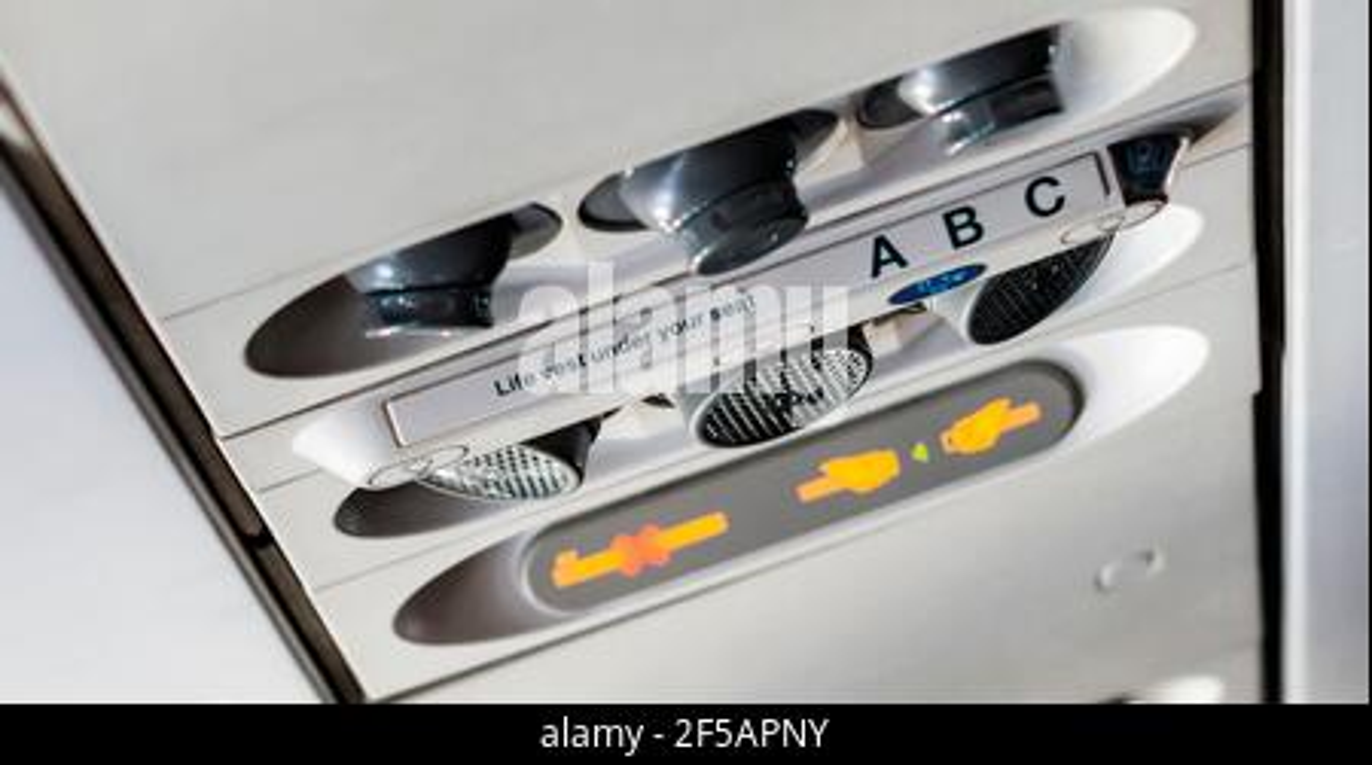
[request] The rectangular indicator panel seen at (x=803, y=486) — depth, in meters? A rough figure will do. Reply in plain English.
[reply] The camera sees the rectangular indicator panel seen at (x=803, y=486) at a depth of 0.57 meters.
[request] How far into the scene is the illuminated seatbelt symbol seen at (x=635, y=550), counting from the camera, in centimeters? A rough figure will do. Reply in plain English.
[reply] The illuminated seatbelt symbol seen at (x=635, y=550) has a depth from the camera of 56 centimeters.
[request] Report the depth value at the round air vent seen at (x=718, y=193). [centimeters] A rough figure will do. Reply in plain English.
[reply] The distance from the camera to the round air vent seen at (x=718, y=193) is 49 centimeters.
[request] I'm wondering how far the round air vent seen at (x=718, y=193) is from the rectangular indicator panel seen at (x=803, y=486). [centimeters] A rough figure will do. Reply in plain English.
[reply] The actual distance between the rectangular indicator panel seen at (x=803, y=486) and the round air vent seen at (x=718, y=193) is close to 10 centimeters.
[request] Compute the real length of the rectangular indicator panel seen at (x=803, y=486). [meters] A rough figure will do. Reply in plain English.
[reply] A ruler laid along the rectangular indicator panel seen at (x=803, y=486) would read about 0.13 meters.
